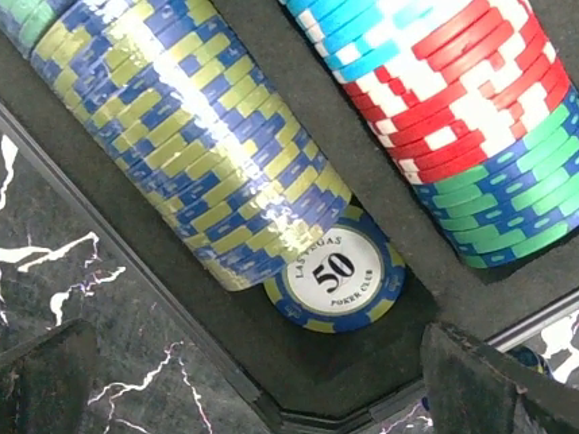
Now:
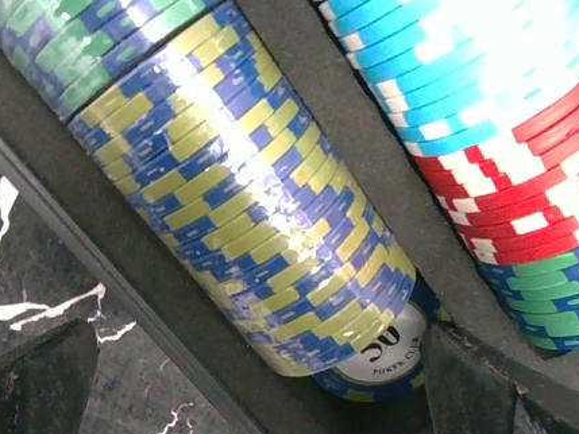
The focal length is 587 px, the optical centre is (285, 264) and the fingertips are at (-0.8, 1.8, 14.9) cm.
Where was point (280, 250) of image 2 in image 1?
[211, 167]
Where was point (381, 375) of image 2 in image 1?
[339, 306]
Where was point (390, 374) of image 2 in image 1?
[348, 305]
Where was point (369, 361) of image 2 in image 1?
[326, 292]
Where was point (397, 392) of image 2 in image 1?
[356, 324]
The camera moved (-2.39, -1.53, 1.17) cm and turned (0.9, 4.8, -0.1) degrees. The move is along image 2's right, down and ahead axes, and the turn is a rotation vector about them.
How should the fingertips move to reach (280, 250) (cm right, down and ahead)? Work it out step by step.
In image 1: (211, 167)
Lens distortion: small
With the camera's turn undone = (211, 167) rotated by (-0.9, -4.8, 0.1) degrees = (161, 175)
Shift in x = 161 − 280 = -119 px
Pixels from centre = 161 − 285 = -124 px
Depth = (focal length × move right − pixels from centre × move ahead) ÷ shift = (587 × (-2.39) − (-124) × 1.17) ÷ (-119) = (-1402.93 − (-145.08)) ÷ (-119) = -1257.85 ÷ (-119) = 10.6 cm
Right of the camera = (x − centre x) × depth ÷ focal length = (280 − 285) × 10.6 ÷ 587 = -0.1 cm
Down from the camera = (y − centre y) × depth ÷ focal length = (250 − 264) × 10.6 ÷ 587 = -0.3 cm
From the fingertips = (right, down, depth) − fingertips = (-0.1, -0.3, 10.6) − (-0.8, 1.8, 14.9) = (0.7, -2.1, -4.3) cm
Between the fingers? no
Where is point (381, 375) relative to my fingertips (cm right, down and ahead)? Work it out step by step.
In image 1: (339, 306)
Lens distortion: small
With the camera's turn undone = (339, 306) rotated by (-0.9, -4.8, 0.1) degrees = (290, 315)
Shift in x = 290 − 381 = -91 px
Pixels from centre = 290 − 285 = 5 px
Depth = (focal length × move right − pixels from centre × move ahead) ÷ shift = (587 × (-2.39) − 5 × 1.17) ÷ (-91) = (-1402.93 − 5.85) ÷ (-91) = -1408.78 ÷ (-91) = 15.5 cm
Right of the camera = (x − centre x) × depth ÷ focal length = (381 − 285) × 15.5 ÷ 587 = 2.5 cm
Down from the camera = (y − centre y) × depth ÷ focal length = (375 − 264) × 15.5 ÷ 587 = 2.9 cm
From the fingertips = (right, down, depth) − fingertips = (2.5, 2.9, 15.5) − (-0.8, 1.8, 14.9) = (3.3, 1.1, 0.6) cm
Between the fingers? maybe
